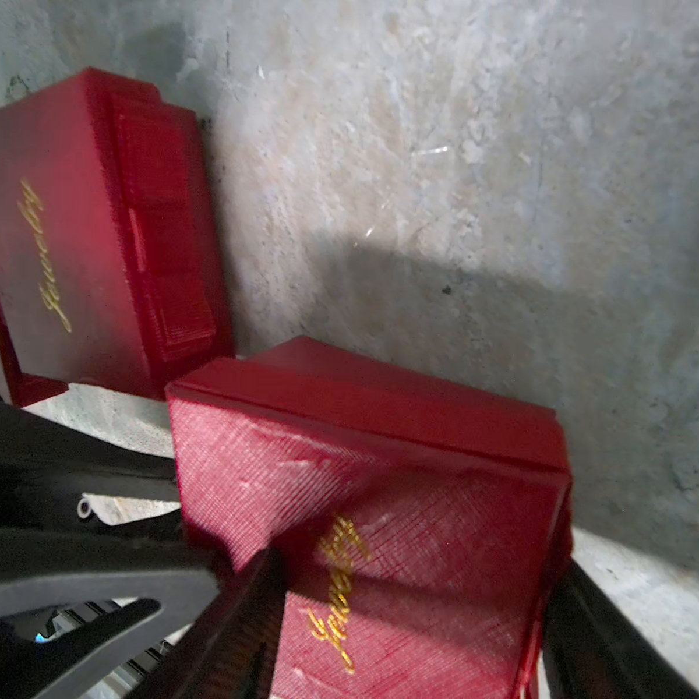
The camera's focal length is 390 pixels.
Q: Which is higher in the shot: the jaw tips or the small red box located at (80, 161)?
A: The small red box located at (80, 161) is higher in the shot.
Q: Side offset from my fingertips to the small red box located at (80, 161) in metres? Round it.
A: Something like 0.09 meters left.
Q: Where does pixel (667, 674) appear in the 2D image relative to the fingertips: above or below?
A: In the 2D image, pixel (667, 674) is below the fingertips.
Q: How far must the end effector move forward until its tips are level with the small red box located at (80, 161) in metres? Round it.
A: Looks like 0.06 meters.
